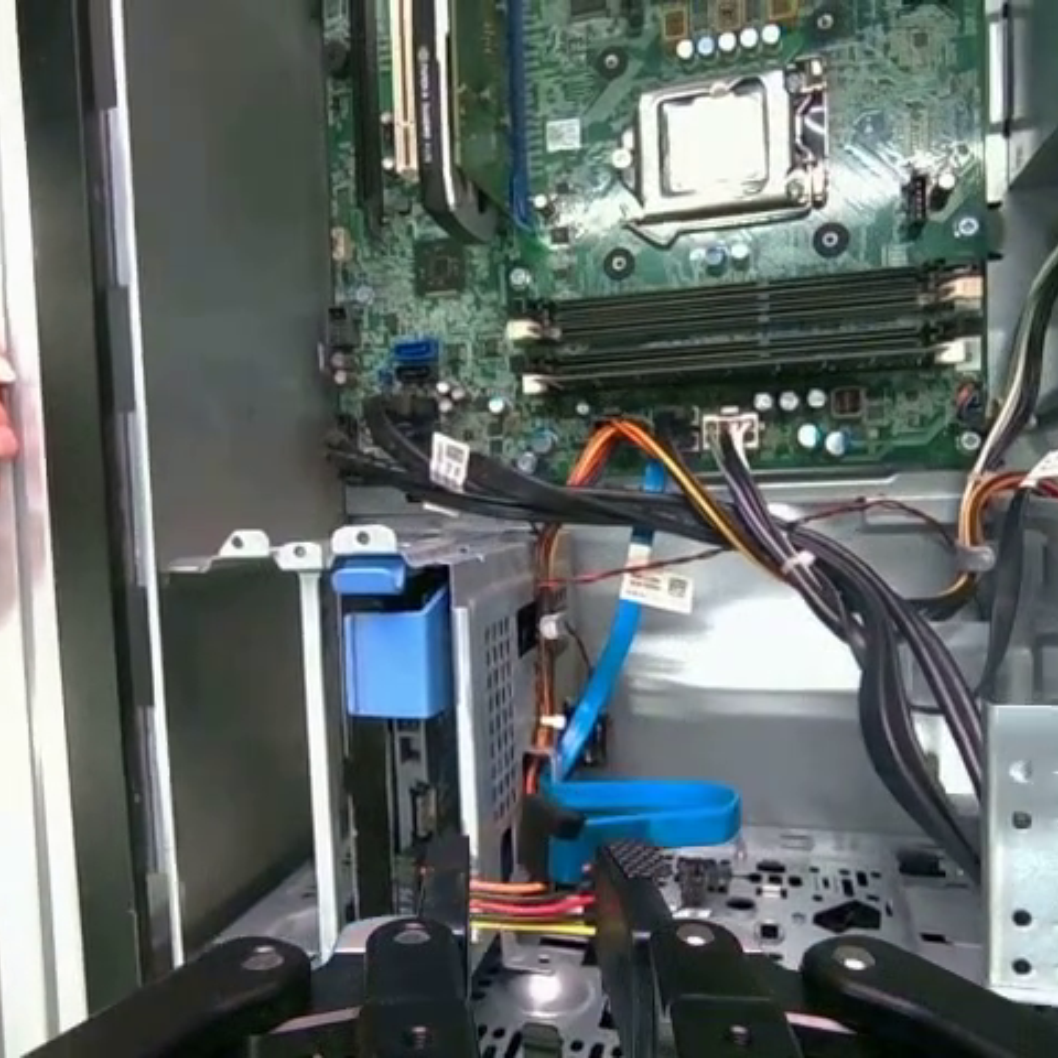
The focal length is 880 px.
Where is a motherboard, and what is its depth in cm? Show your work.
Position in the image: (699, 219)
Edges: (331, 240), (988, 240)
Apparent size = 988 - 331 = 657 px
Actual size: about 24.4 cm
Depth = focal length * actual size / apparent size = 880 * 24.4 / 657 = 32.7 cm
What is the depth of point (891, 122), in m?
0.299
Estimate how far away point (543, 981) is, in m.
0.249
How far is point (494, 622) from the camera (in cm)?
24.7
